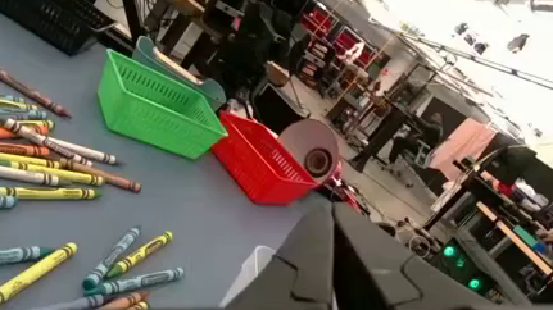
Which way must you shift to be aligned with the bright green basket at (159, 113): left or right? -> left
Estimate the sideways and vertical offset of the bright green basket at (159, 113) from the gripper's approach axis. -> left: 16.1 cm, then down: 7.2 cm
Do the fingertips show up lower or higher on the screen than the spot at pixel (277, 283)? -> higher
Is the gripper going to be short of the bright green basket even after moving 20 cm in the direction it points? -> yes
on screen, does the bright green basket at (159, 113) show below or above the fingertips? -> above
